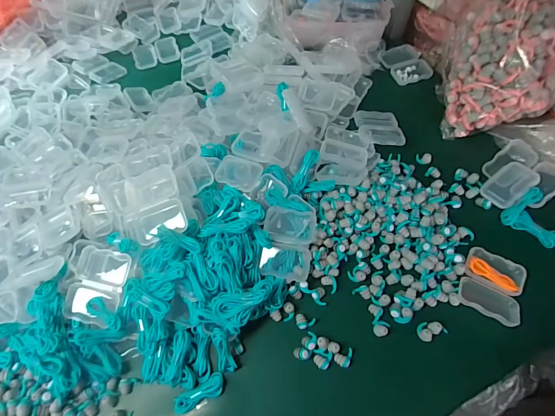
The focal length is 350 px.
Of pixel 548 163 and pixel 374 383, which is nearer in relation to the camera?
pixel 374 383

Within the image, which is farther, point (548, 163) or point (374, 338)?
point (548, 163)

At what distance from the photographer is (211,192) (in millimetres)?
406

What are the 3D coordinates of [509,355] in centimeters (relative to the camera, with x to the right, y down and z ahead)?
(22.3, 14.3, 35.9)

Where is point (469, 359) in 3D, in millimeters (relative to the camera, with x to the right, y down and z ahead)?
(186, 147, 359)

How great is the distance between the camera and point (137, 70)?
56.8cm

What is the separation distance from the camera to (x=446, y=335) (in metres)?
0.365

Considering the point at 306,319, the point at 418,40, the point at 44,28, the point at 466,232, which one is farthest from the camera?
the point at 418,40

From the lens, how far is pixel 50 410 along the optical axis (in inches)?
12.05

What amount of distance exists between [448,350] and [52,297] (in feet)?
1.322

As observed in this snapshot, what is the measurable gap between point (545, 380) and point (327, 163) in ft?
2.288

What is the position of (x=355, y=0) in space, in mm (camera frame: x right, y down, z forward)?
(121, -327, 565)

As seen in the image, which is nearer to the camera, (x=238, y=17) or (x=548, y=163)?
(x=548, y=163)

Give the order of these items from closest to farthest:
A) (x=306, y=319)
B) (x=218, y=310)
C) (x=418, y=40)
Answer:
(x=218, y=310) → (x=306, y=319) → (x=418, y=40)

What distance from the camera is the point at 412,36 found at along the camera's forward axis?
65.7 cm

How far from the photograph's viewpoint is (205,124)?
45.8 cm

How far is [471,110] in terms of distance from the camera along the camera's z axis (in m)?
0.474

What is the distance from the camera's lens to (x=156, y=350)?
1.119ft

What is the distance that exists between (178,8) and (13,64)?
292 millimetres

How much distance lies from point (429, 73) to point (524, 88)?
138mm

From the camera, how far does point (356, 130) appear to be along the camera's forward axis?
47.7cm

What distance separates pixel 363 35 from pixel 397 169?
229mm

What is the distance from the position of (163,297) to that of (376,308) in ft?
0.721
